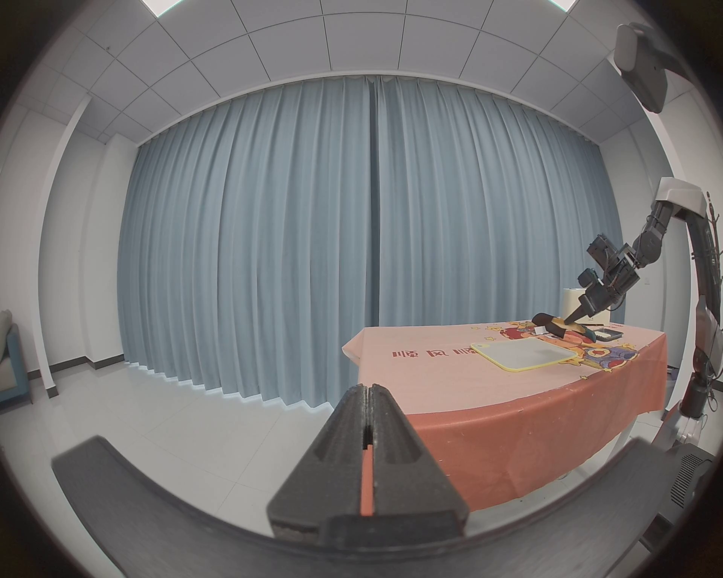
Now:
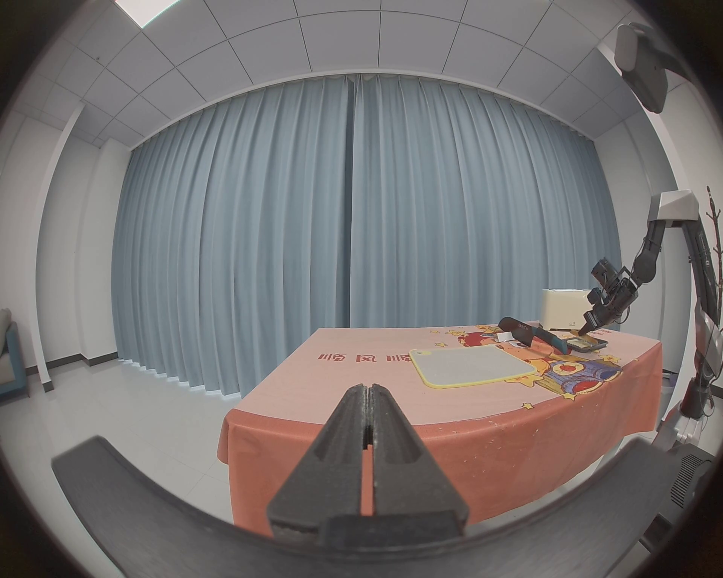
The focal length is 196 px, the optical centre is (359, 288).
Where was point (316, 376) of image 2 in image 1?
[407, 372]
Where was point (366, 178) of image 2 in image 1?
[392, 180]
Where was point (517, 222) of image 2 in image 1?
[532, 225]
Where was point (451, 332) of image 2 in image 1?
[490, 328]
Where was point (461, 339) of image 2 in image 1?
[503, 333]
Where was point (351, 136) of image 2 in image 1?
[374, 138]
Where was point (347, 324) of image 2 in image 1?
[375, 323]
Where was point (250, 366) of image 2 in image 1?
[272, 367]
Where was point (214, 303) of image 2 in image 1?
[234, 304]
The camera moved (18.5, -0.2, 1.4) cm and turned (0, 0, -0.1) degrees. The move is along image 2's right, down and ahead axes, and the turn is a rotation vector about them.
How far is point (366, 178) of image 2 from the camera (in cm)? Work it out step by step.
Match in image 1: (392, 180)
Lens distortion: too large to triangulate
Estimated depth ~ 126.1 cm
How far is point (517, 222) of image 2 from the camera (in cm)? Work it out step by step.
Match in image 1: (532, 225)
Lens distortion: too large to triangulate
Estimated depth ~ 120.8 cm
